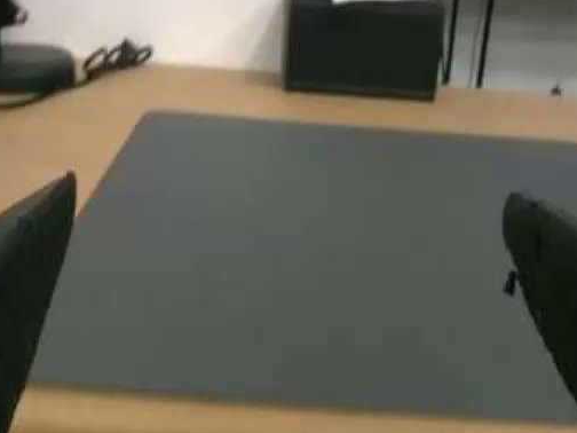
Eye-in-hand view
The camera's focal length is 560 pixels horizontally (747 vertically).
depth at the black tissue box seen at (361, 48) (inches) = 28
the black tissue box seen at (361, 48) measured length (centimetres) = 20
